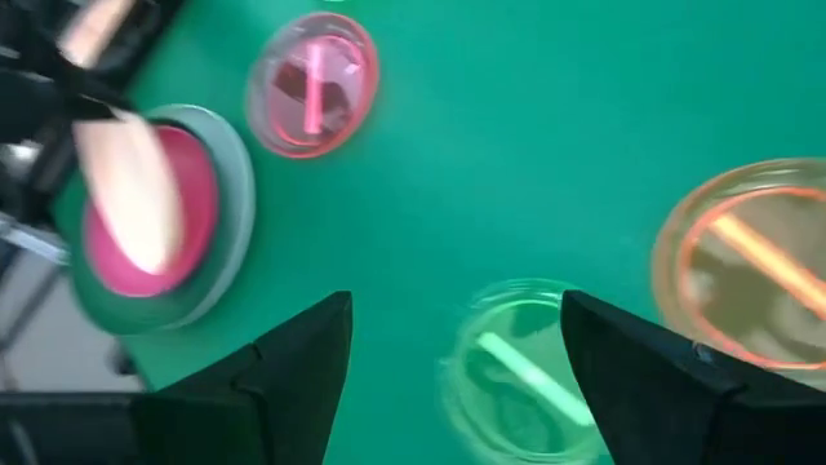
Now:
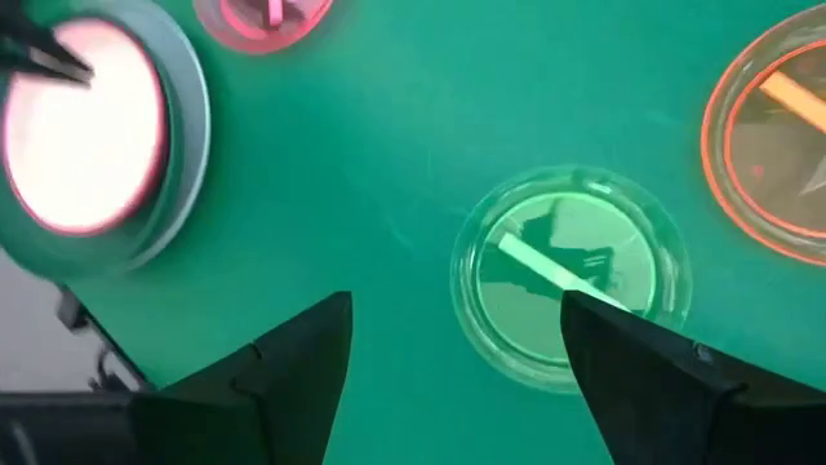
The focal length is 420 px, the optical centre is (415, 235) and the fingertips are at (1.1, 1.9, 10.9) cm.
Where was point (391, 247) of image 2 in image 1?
[392, 331]
